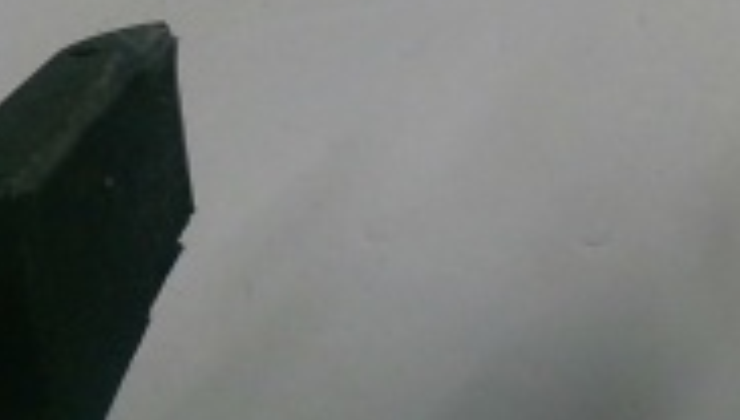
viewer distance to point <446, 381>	131 mm
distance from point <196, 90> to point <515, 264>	76 mm
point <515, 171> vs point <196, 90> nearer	point <515, 171>
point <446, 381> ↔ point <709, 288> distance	41 mm
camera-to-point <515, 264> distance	138 mm
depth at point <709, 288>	127 mm
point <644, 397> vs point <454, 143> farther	point <454, 143>
